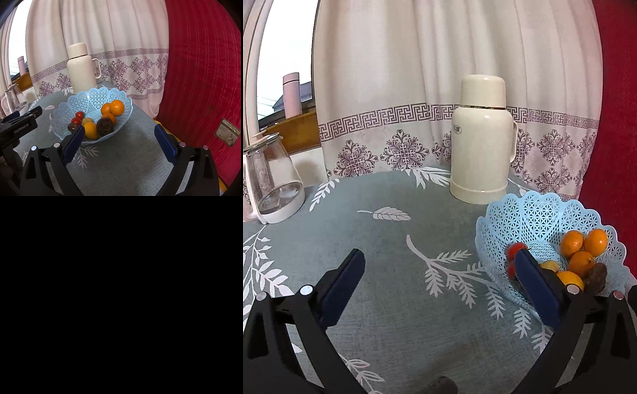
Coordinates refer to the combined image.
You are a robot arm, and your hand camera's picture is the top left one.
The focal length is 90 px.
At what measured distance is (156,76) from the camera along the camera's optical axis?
0.830 metres

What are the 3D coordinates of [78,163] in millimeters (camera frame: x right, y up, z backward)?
(-80, -124, -138)

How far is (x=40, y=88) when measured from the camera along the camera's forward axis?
465mm

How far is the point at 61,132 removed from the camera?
0.167 meters

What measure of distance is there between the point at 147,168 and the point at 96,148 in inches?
4.36

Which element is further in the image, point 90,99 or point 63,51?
point 63,51

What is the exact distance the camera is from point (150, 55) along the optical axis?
0.732 meters

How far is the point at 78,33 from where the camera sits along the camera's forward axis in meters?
0.461

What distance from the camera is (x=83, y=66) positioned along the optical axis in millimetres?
345

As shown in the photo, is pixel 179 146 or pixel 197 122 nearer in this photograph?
pixel 179 146

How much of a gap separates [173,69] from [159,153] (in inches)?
36.64

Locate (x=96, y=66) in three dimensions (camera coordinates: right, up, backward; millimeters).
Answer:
(-160, 232, -600)

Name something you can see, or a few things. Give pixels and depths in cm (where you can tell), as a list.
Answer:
- cream thermos flask [81,68]: 34.2 cm
- red quilted cover [203,75]
- light blue lattice basket [96,96]: 31.0 cm

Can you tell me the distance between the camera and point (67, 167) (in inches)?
4.90

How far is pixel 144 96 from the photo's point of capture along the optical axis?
83.1 centimetres

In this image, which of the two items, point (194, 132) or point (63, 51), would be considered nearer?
point (63, 51)

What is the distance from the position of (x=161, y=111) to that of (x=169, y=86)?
1.115 feet

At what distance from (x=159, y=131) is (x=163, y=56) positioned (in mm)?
949
